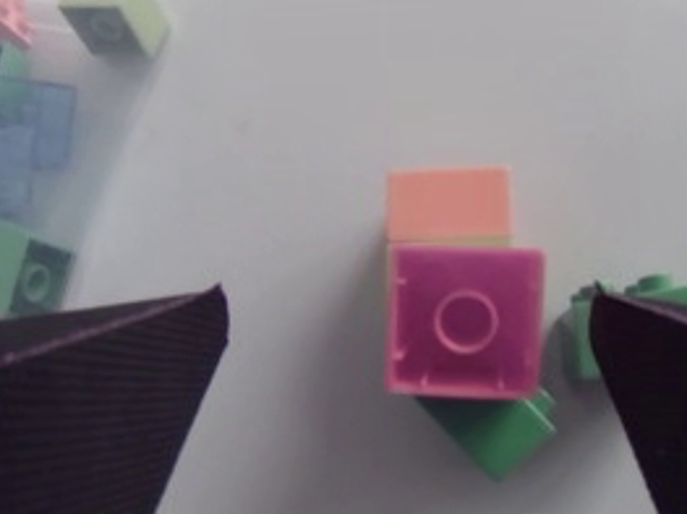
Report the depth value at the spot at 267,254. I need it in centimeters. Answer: I'd estimate 18.8 centimeters.
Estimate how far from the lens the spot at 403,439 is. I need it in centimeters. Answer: The camera is 16.8 centimeters from the spot at 403,439.
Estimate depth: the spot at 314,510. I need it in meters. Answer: Maybe 0.170 meters.
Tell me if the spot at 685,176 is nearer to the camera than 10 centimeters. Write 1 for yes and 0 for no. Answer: 0
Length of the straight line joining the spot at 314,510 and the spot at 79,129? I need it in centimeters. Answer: My estimate is 14.2 centimeters.
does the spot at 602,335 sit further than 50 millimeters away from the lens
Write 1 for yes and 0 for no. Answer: 1
